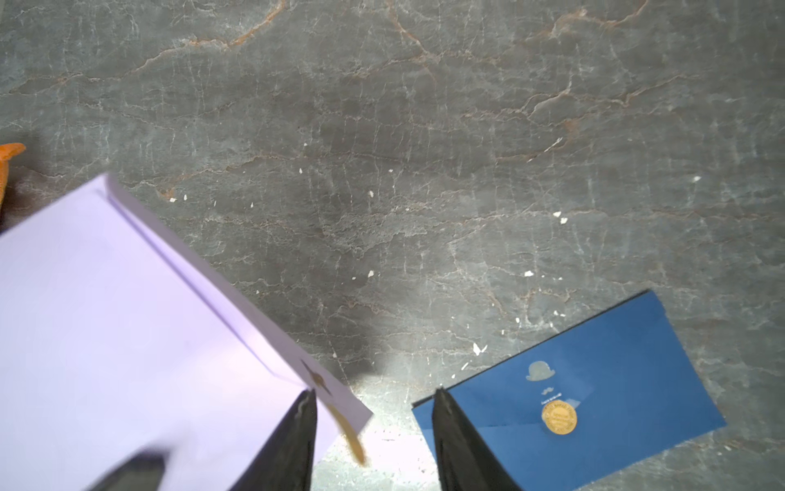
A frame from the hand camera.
the round gold seal left-right relation to gripper - right
the round gold seal up/down from approach axis (gripper frame) - 13 cm down
the round gold seal forward offset from the gripper tips along the approach axis - 8 cm
